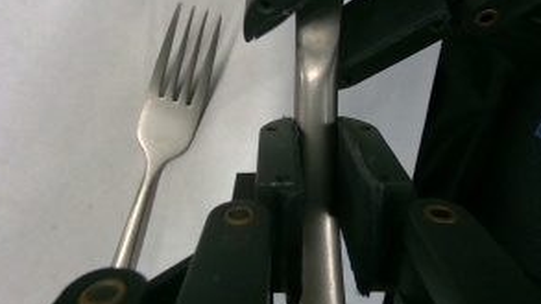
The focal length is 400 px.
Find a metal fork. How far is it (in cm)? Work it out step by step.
Location: (174, 105)
Edge pixels: (137, 132), (187, 146)
Span in pixels = sqrt((187 - 137)^2 + (146 - 132)^2) = 52 px
True span ≈ 2.1 cm
Depth = focal length * true span / span in pixels = 400 * 2.1 / 52 = 16.2 cm
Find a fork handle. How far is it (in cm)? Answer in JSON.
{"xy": [132, 242], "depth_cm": 16.0}
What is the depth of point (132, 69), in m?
0.17
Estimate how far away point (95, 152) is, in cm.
16.1
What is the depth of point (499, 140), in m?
0.25
